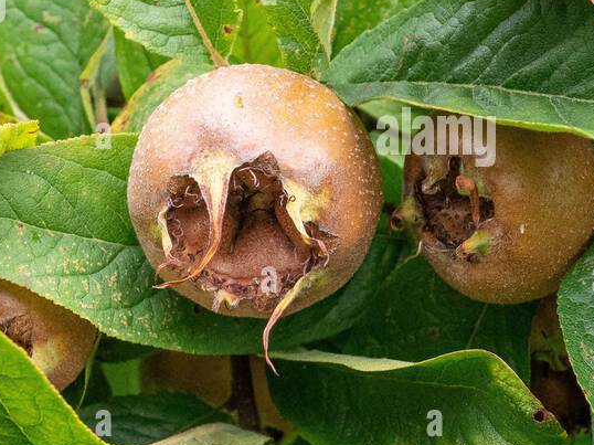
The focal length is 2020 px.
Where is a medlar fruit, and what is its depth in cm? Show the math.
Position in the image: (254, 190)
Edge pixels: (159, 107), (351, 274)
Span in the image = sqrt((351 - 159)^2 + (274 - 107)^2) = 254 px
Physical span: about 4.2 cm
Distance = focal length * physical span / span in the image = 2020 * 4.2 / 254 = 33.4 cm
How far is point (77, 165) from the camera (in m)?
0.354
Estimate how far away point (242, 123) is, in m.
0.333
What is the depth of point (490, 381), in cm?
35.0
